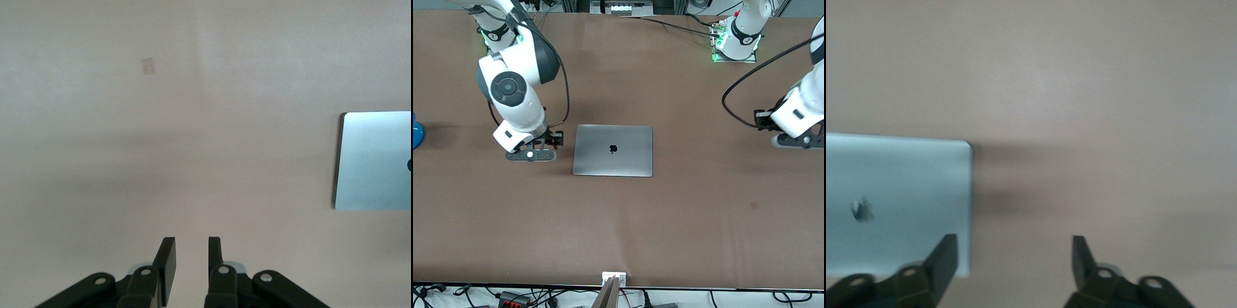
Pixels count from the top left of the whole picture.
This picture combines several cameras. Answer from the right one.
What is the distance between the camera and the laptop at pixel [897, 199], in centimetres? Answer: about 35.8 cm
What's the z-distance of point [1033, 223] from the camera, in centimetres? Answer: about 39.1 cm
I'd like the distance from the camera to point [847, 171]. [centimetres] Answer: about 34.5 cm
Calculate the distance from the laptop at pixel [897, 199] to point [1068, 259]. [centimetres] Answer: about 28.0 cm
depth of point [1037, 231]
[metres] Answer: about 0.394 m
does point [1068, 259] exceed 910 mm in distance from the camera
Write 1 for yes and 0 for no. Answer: 0
